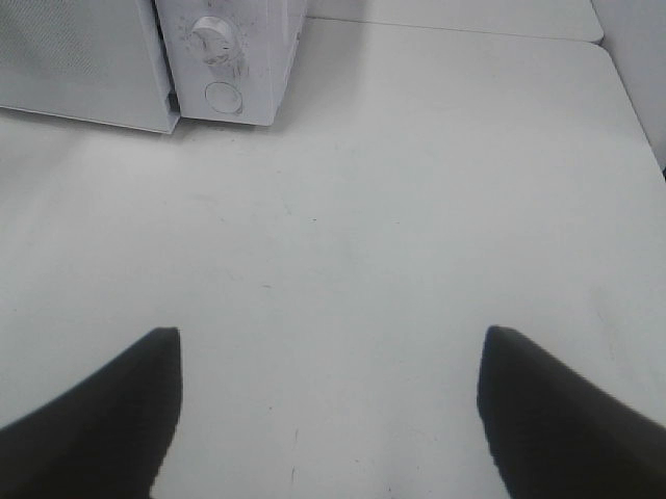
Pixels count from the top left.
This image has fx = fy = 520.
Q1. At what distance from the camera does the spot at pixel <428, 458> appear?
(a) 34.3 cm (b) 21.8 cm (c) 53.9 cm
A1. a

Q2. What's the camera depth reading for the spot at pixel <361, 99>?
(a) 100.5 cm (b) 58.3 cm
A2. b

Q3. Check whether the spot at pixel <507, 375> lies at a greater depth than the spot at pixel <559, 235>.
(a) No (b) Yes
A3. a

Q4. Range to the spot at pixel <311, 186>?
(a) 23.7 cm (b) 49.3 cm
A4. b

Q5. distance from camera to the spot at pixel <113, 149>?
(a) 88.9 cm (b) 51.5 cm
A5. b

Q6. What's the z-distance of the spot at pixel <42, 210> from the camera?
(a) 46.2 cm (b) 21.7 cm
A6. a

